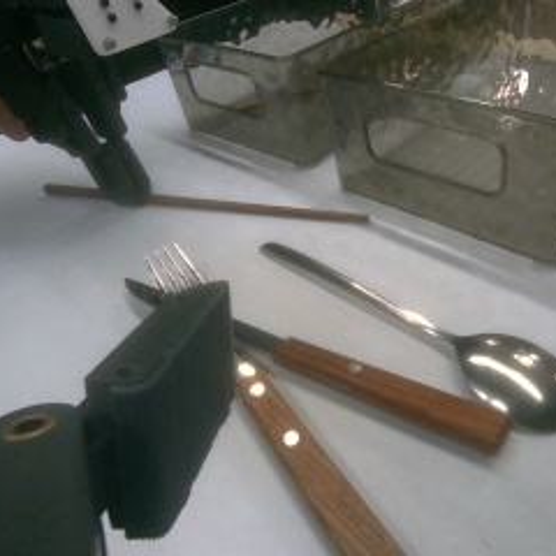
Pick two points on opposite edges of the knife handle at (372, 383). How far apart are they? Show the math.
Real size: about 9.7 cm
Endpoints: (277, 345), (505, 437)
Size in pixels = sqrt((505 - 277)^2 + (437 - 345)^2) = 246 px
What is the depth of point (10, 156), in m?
0.426
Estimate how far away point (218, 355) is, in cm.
8.8
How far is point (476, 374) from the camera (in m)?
0.206
